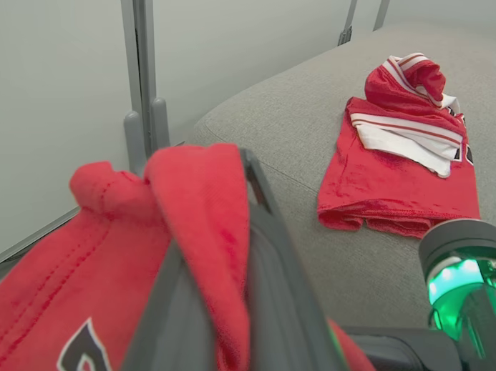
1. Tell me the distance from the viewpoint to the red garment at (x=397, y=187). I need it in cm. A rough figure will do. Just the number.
40
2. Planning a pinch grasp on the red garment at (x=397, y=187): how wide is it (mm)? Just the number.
172
